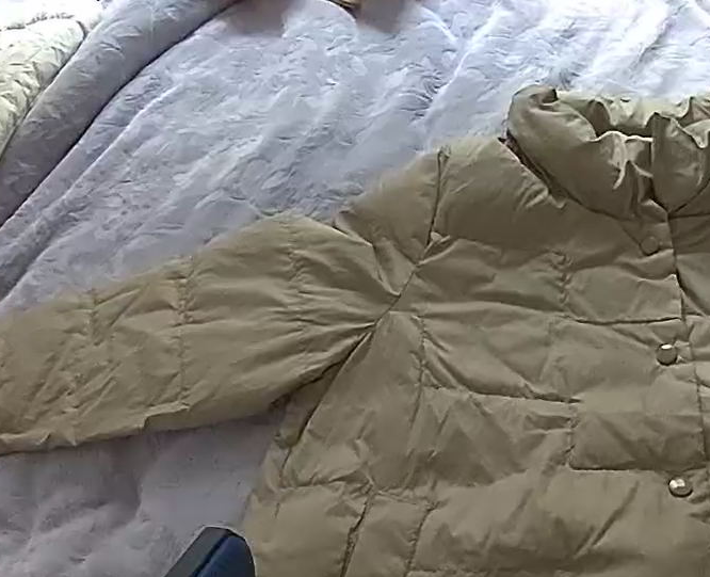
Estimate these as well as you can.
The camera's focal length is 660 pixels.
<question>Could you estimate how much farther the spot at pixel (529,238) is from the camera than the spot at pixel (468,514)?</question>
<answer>0.126 metres</answer>
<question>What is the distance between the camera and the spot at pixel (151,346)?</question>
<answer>0.513 metres</answer>
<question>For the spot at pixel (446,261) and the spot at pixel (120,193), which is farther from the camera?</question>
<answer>the spot at pixel (120,193)</answer>
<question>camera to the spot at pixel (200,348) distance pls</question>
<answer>0.497 metres</answer>
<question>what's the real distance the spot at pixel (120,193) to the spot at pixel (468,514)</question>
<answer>0.496 metres</answer>
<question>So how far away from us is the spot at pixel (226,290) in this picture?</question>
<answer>0.526 metres</answer>
